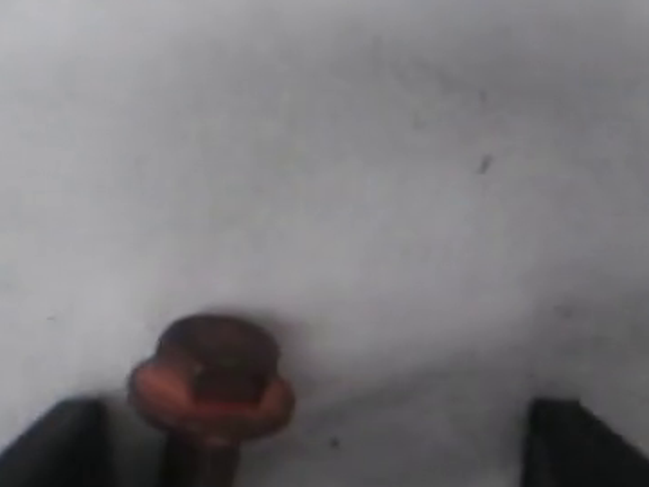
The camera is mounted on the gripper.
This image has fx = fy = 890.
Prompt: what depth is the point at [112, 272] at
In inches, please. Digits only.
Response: 4.5

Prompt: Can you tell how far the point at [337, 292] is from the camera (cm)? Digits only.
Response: 11.7

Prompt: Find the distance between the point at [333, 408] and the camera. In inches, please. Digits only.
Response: 4.8

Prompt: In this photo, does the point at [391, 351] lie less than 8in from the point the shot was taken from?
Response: Yes.

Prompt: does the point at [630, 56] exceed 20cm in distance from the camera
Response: No.

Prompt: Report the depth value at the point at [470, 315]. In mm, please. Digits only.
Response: 119

